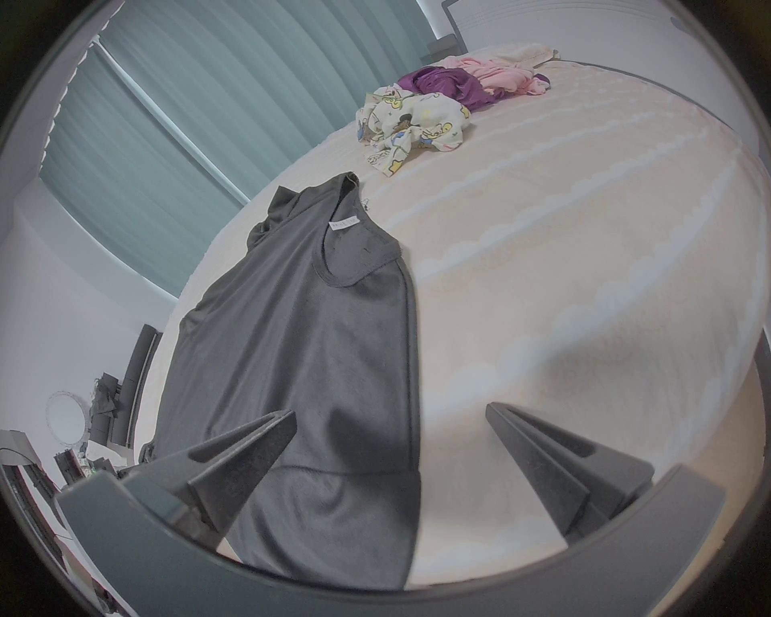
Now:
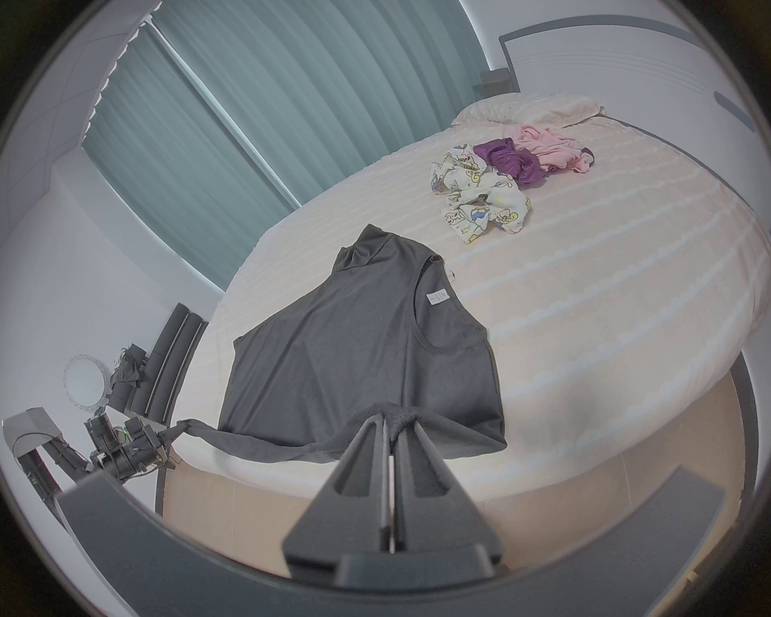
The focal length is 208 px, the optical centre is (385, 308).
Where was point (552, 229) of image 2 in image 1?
[504, 137]
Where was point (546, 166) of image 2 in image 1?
[491, 89]
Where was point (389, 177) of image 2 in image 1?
[327, 149]
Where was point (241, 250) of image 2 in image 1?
[199, 258]
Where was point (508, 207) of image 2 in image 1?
[439, 120]
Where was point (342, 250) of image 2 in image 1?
[259, 225]
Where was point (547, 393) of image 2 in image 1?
[540, 381]
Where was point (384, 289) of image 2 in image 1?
[284, 254]
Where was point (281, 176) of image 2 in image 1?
[229, 173]
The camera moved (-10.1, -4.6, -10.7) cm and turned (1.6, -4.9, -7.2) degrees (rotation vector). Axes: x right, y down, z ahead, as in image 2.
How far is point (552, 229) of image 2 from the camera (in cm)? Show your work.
In image 1: (504, 137)
Lens distortion: too large to triangulate
Estimated depth: about 28.2 cm
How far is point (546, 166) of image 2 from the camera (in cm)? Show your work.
In image 1: (491, 89)
Lens distortion: too large to triangulate
Estimated depth: about 33.9 cm
